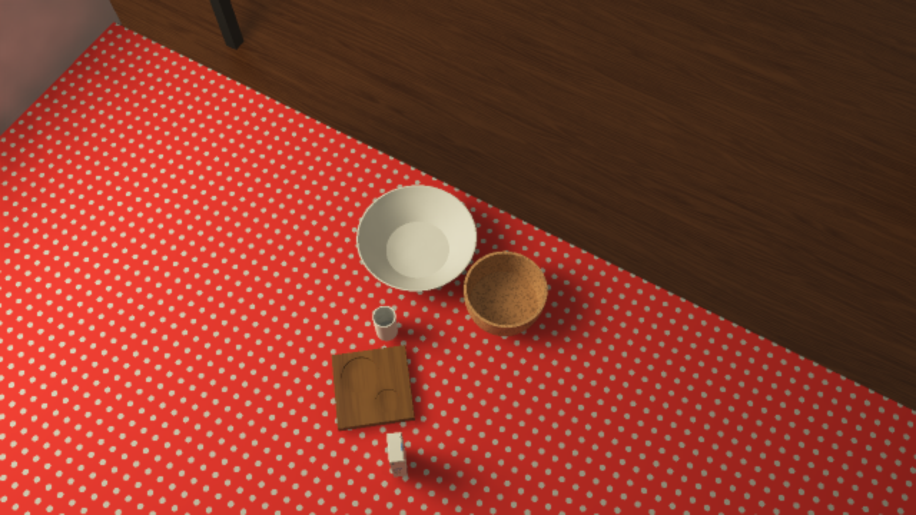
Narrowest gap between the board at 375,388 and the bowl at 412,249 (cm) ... 7.4cm
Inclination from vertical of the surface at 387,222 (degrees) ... 45°
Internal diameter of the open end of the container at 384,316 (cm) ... 2.8cm
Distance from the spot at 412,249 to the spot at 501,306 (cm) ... 15.5cm
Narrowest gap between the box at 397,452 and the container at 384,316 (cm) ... 15.1cm
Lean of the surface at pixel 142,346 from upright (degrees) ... 90°
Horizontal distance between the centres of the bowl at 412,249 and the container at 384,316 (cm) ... 13.1cm
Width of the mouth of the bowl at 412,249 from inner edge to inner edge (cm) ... 16.5cm
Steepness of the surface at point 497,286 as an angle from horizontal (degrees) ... 0°
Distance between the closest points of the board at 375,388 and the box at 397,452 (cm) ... 3.5cm
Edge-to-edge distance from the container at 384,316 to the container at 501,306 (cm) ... 9.6cm
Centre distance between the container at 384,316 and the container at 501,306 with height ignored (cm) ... 16.9cm
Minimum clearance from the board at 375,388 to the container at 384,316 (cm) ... 1.4cm
